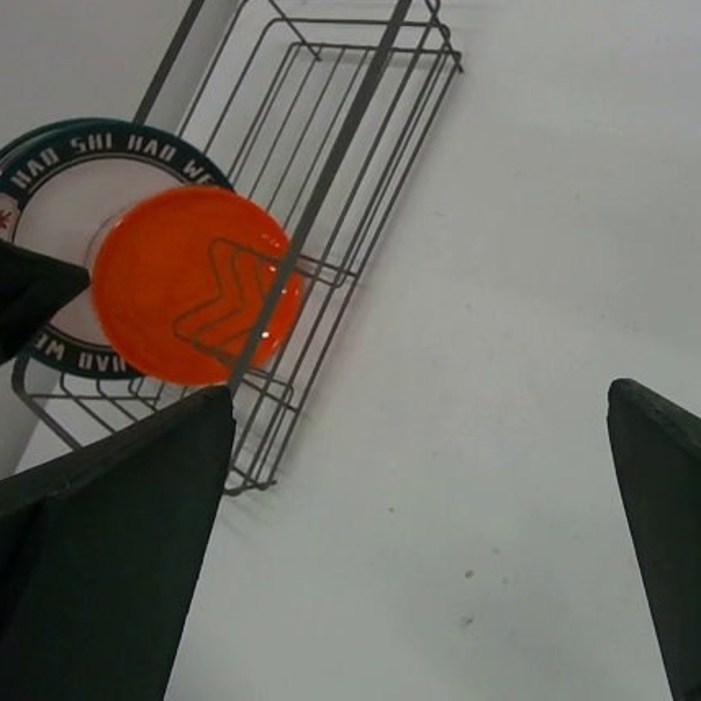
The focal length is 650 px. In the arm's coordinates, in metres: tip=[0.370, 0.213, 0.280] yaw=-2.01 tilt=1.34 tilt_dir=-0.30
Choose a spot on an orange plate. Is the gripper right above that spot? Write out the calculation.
Orange plate: pixel (182, 282)
Going straight down, the gripper lands at: (663, 513)
Gap right in the image: about -0.301 m
Gap up in the image: about 0.175 m
Image right, in the arm's axes = (cos(yaw), sin(yaw)) = (cos(-2.01), sin(-2.01)) = (-0.425, -0.905)
Image up, in the arm's axes = (-sin(yaw), cos(yaw)) = (0.905, -0.425)
Move = gap right * image right + gap up * image up = -0.301 * (-0.425, -0.905) + 0.175 * (0.905, -0.425) = (0.286, 0.198) m
Target = tip + move = (0.370, 0.213) + (0.286, 0.198) = (0.656, 0.411) m
Length of the move = sqrt(0.286^2 + 0.198^2) = 0.348 m
Lined up (within 0.02 m)? 0.348 >= 0.02, so no
